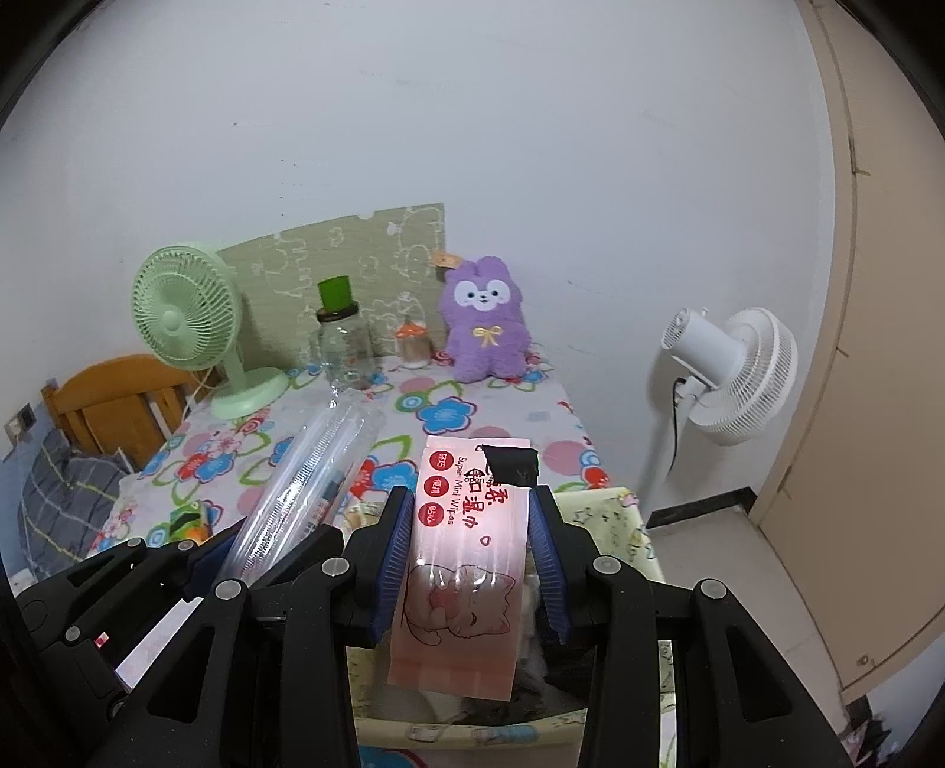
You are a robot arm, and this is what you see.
Operator: Give your best guess for how wide the purple plush rabbit is.
Options: 3 centimetres | 2 centimetres | 6 centimetres | 12 centimetres
Robot: 12 centimetres
Operator: Pick the farther one: the green desk fan @ (x=185, y=297) or the white floor fan @ (x=743, y=364).
Options: the white floor fan | the green desk fan
Robot: the white floor fan
Operator: Work out how far the purple plush rabbit is from the camera's viewpoint.
Options: 56 centimetres | 222 centimetres | 28 centimetres | 111 centimetres
Robot: 56 centimetres
